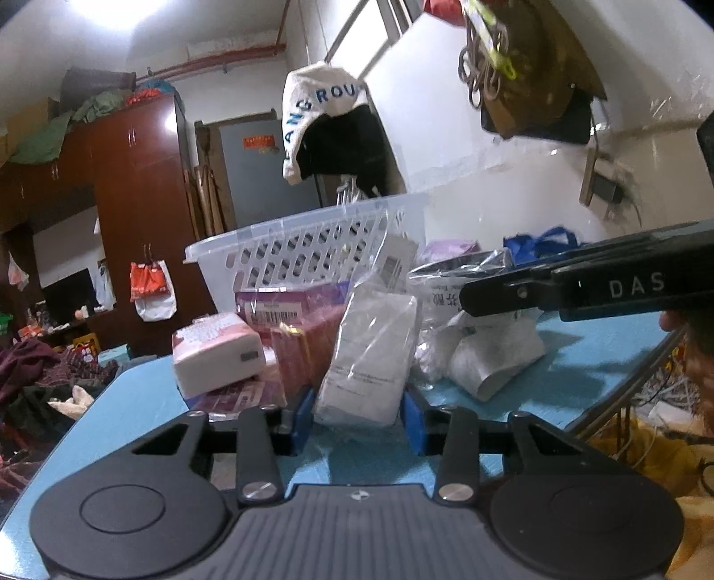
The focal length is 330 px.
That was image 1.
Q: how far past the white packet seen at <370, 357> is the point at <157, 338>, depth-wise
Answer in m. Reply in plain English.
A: Roughly 2.10m farther from the camera.
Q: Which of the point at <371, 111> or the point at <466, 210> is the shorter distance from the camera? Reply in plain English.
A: That's the point at <466, 210>.
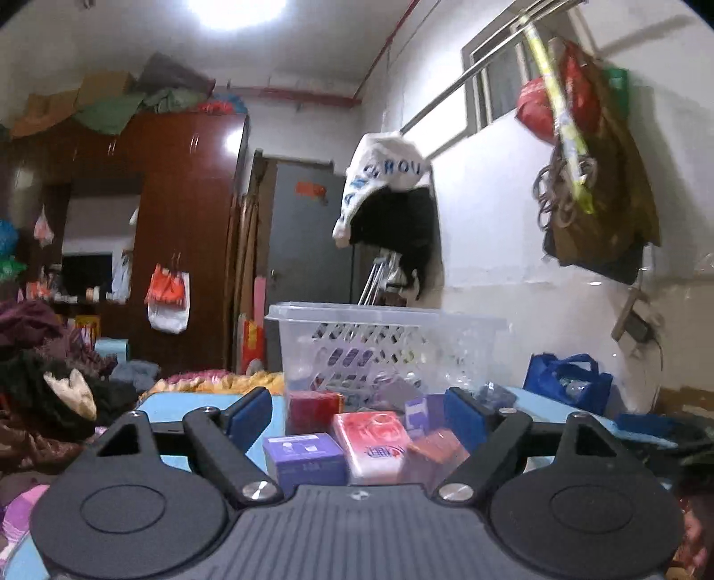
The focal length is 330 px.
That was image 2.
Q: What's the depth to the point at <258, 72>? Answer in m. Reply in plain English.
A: It's roughly 2.57m from the lens.
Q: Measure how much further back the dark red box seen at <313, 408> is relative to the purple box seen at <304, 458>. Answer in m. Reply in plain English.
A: By about 0.06m.
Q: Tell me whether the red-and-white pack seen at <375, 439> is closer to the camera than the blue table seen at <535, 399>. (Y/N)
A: Y
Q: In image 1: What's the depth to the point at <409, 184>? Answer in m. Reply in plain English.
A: Its depth is about 1.35m.
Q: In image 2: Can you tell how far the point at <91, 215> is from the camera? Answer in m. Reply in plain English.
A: I'd estimate 2.30m.
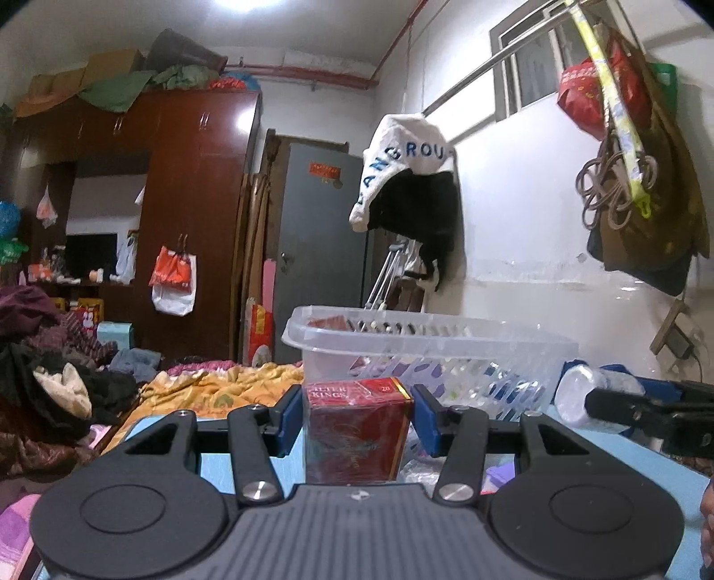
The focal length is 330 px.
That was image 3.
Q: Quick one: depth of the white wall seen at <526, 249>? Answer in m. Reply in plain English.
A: I'd estimate 1.02m.
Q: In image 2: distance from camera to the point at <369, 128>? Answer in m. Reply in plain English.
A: 2.64m, roughly.
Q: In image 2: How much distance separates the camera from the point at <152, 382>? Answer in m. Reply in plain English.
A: Somewhere near 1.21m.
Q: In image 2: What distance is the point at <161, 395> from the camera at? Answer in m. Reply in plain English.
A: I'd estimate 0.39m.
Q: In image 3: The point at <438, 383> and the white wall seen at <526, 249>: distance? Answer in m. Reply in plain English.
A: Best guess: 0.96m.
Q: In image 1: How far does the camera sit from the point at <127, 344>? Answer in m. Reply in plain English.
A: I'd say 2.13m.
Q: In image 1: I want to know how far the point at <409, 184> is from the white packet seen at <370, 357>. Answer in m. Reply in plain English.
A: Roughly 1.37m in a straight line.
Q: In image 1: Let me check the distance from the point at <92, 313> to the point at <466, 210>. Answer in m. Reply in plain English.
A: Looks like 2.80m.
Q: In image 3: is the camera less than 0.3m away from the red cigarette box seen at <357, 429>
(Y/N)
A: Y
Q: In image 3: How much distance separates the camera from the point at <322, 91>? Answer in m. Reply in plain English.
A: Somewhere near 2.71m.
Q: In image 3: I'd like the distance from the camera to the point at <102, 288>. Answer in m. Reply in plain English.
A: Its depth is about 2.00m.
